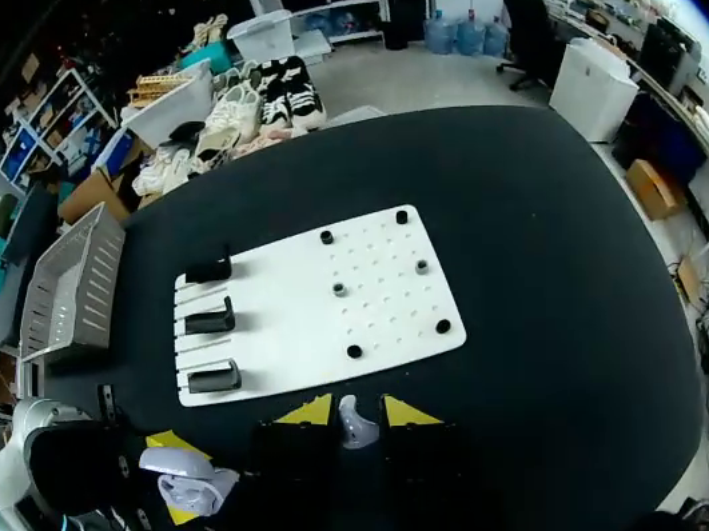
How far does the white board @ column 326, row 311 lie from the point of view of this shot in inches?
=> 10.2
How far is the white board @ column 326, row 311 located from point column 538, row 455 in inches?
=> 9.9
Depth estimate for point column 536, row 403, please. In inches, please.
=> 7.8
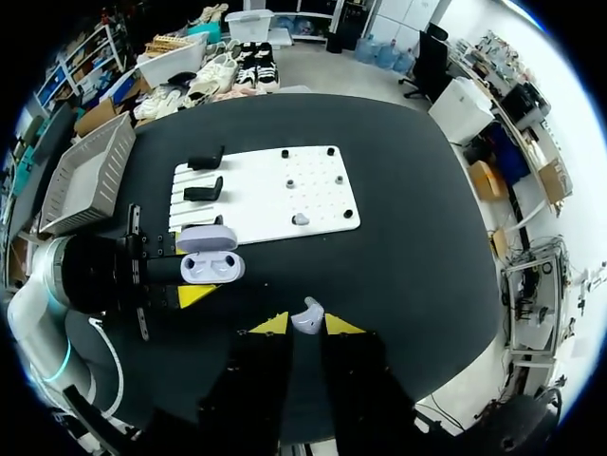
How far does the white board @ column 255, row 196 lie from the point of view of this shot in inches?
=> 11.5
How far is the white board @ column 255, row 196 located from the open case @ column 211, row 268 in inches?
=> 7.0
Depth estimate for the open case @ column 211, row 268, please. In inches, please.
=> 5.3
